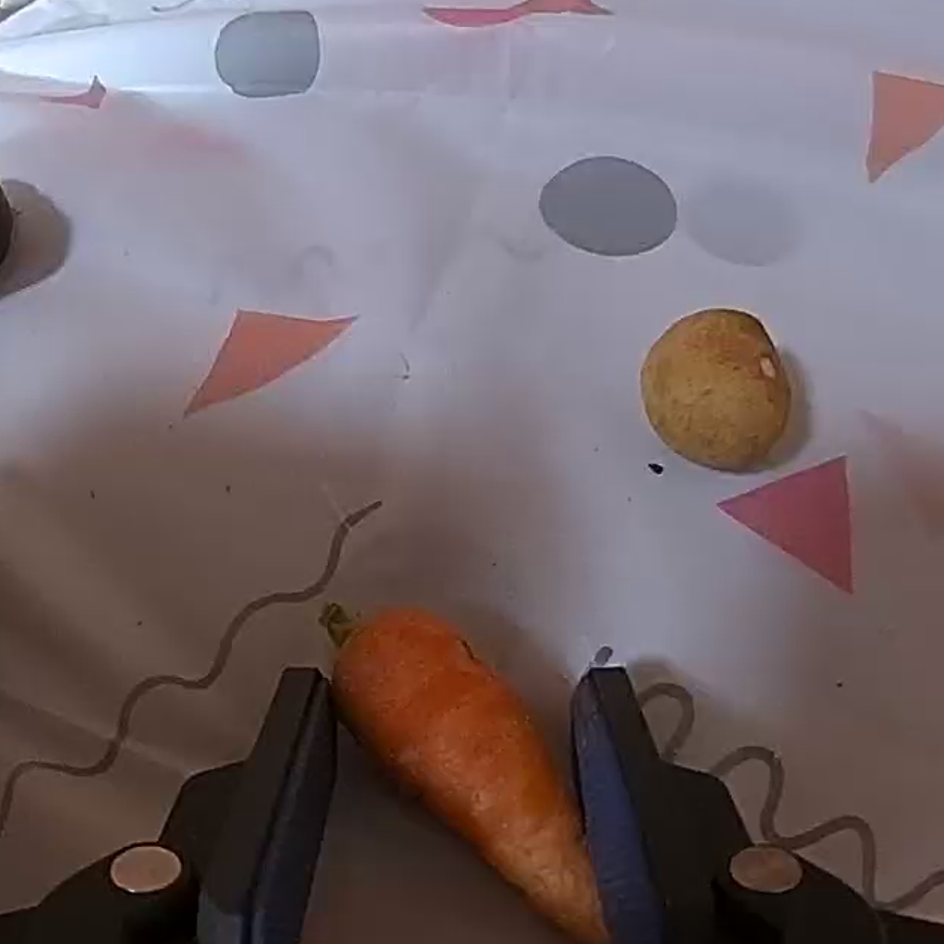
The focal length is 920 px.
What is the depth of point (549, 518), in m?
0.15
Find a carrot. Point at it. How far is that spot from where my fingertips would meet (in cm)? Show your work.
Where the fingertips would meet: pixel (458, 703), depth ≈ 12.9 cm
Carrot: pixel (466, 745), depth ≈ 10.8 cm
Ahead = object depth - fingertip depth = 10.8 - 12.9 = -2.1 cm
Right of the fingertips ≈ 0.1 cm
Down from the fingertips ≈ -0.1 cm
Total distance = √(ahead² + right² + down²) = √((-2.1)² + 0.1² + (-0.1)²) = 2.1 cm
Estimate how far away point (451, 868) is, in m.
0.11
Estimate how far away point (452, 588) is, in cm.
14.0
